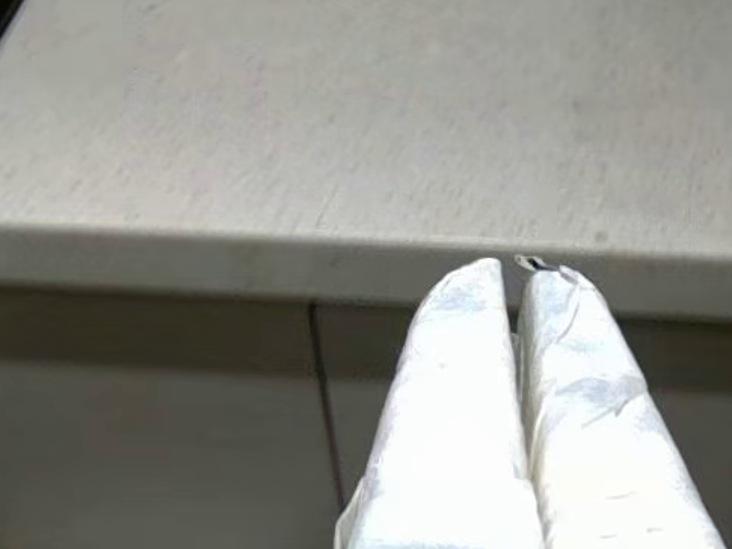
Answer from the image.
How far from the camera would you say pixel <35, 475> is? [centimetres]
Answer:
61.5 centimetres
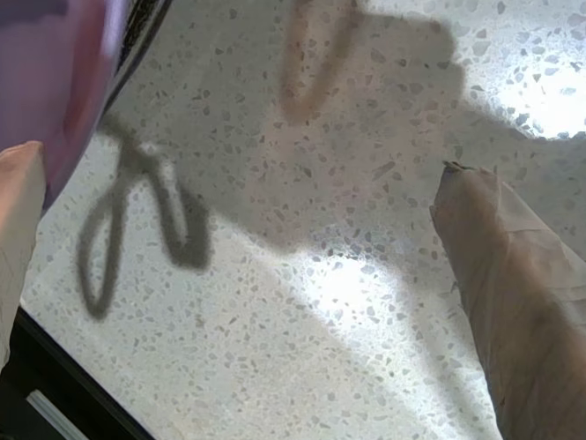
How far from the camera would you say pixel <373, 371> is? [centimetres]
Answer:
22.5 centimetres
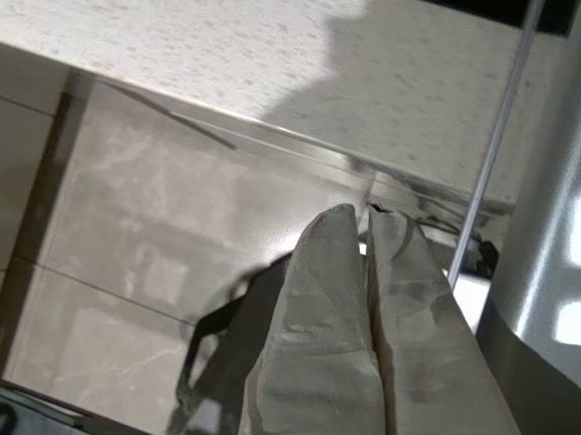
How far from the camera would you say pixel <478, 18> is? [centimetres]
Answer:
35.7 centimetres
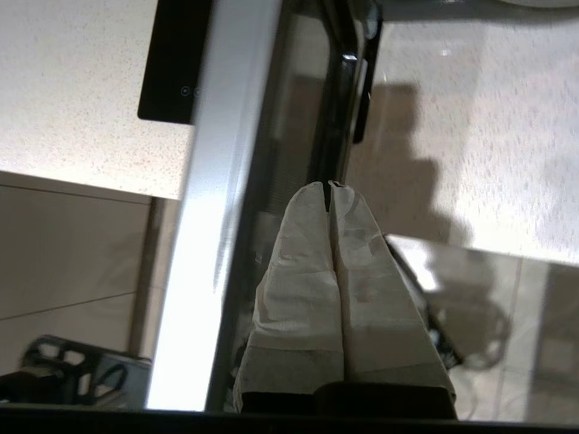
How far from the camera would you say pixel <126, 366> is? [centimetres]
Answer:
46.9 centimetres
